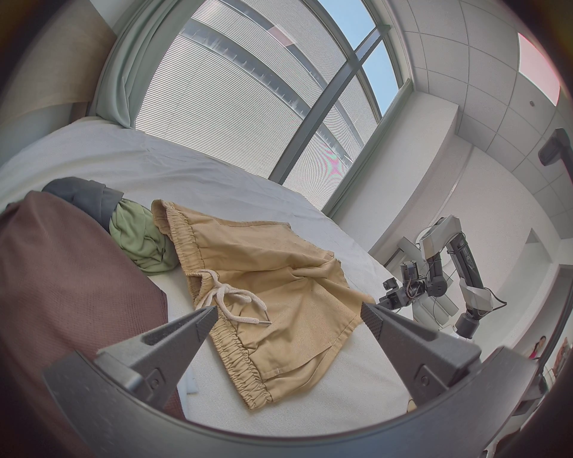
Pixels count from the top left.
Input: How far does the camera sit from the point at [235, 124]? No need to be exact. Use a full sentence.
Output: The depth at the point at [235, 124] is 1.01 m.
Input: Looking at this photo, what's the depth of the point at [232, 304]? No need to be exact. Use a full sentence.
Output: Looking through the camera, the point at [232, 304] is about 0.19 m away.
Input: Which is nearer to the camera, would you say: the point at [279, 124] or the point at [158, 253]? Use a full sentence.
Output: Comparing how far the point at [279, 124] and the point at [158, 253] are from the camera, the nearer is the point at [158, 253].
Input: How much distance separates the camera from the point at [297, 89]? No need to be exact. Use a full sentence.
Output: Relative to the camera, the point at [297, 89] sits at a depth of 1.08 m.
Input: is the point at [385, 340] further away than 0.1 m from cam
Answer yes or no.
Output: No.
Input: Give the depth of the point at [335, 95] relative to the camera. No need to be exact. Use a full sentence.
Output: The range from the camera to the point at [335, 95] is 1.16 m.
